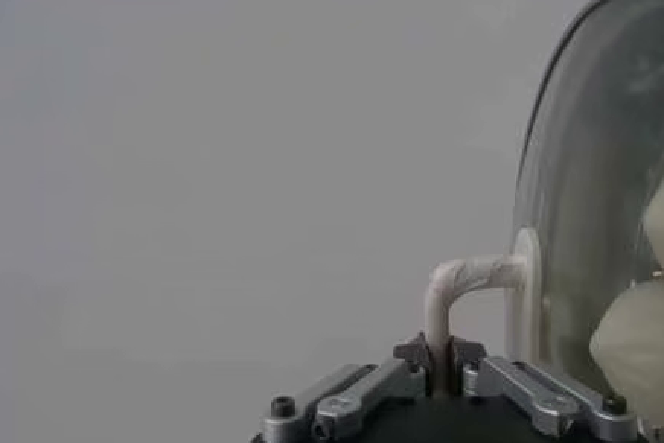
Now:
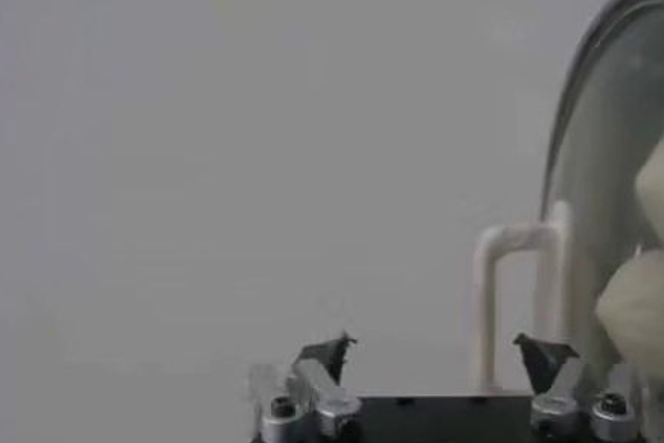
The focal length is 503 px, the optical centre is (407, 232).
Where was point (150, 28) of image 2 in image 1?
[74, 8]
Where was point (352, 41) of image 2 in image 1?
[307, 23]
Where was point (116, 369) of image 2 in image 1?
[59, 391]
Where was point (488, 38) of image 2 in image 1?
[457, 18]
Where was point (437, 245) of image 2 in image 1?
[407, 247]
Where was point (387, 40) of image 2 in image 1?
[346, 20]
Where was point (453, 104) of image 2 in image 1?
[420, 91]
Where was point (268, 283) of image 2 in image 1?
[224, 294]
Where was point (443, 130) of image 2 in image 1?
[411, 120]
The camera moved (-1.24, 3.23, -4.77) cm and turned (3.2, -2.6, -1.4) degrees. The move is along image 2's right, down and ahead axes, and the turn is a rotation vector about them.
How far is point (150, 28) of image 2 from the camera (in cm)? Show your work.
Match in image 1: (74, 8)
Lens distortion: small
Without the rotation = (74, 8) rotated by (-3.2, 2.6, 1.4) degrees = (118, 39)
Disparity in x = 118 - 150 = -32 px
Pixels from centre = 118 - 407 = -289 px
Depth = (focal length * move right - pixels from centre * move ahead) / disparity = (503 * (-1.24) - (-289) * (-4.77)) / (-32) = (-623.72 - 1378.53) / (-32) = -2002.25 / (-32) = 62.6 cm
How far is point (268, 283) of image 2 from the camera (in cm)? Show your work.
Match in image 1: (224, 294)
Lens distortion: small
Without the rotation = (224, 294) rotated by (-3.2, 2.6, 1.4) degrees = (246, 317)
Disparity in y = 317 - 283 = 34 px
Pixels from centre = 317 - 232 = 85 px
Depth = (focal length * move down - pixels from centre * move ahead) / disparity = (503 * 3.23 - 85 * (-4.77)) / 34 = (1624.69 - (-405.45)) / 34 = 2030.14 / 34 = 59.7 cm
